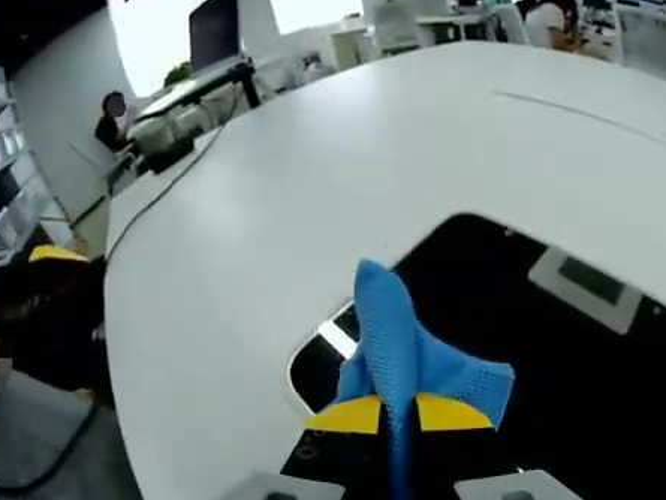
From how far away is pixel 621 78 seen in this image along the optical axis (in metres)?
0.412

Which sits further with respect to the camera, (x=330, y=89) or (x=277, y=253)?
(x=330, y=89)

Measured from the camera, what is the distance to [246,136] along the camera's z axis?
499 millimetres

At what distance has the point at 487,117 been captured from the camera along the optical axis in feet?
1.075

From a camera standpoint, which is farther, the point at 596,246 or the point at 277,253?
the point at 277,253

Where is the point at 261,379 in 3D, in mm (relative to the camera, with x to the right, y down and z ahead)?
(-41, 70, 160)

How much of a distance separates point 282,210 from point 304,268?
85 mm

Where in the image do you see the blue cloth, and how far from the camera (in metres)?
(401,354), 0.113 metres

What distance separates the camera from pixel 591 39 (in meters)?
1.330

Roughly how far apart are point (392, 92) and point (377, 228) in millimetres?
367

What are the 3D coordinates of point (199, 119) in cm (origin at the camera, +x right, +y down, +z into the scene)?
(-134.8, -126.8, 273.6)

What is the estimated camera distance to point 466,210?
21.3 cm

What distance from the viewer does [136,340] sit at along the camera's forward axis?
0.695 ft

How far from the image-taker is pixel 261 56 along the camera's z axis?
423.5 centimetres

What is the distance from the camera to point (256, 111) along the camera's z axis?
0.631 m

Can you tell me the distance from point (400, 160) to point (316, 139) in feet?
0.468

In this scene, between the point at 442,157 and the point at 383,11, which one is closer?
the point at 442,157

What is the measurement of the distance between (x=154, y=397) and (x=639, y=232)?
13.89 inches
